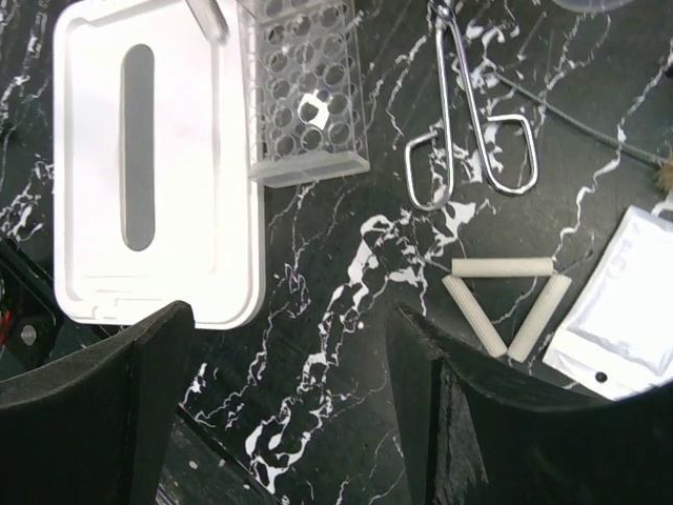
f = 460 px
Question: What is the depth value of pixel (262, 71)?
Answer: Looks like 0.338 meters.

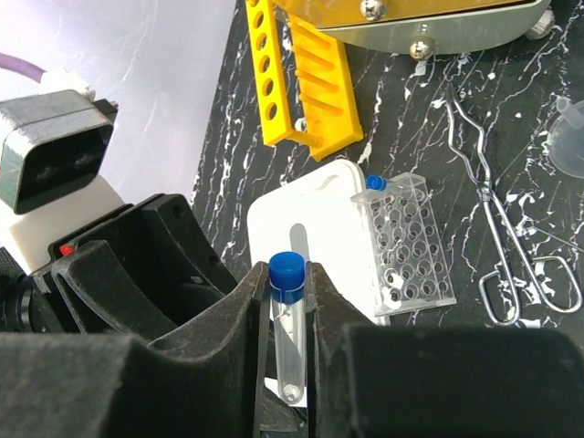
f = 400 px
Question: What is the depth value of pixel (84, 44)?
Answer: Looks like 0.632 meters.

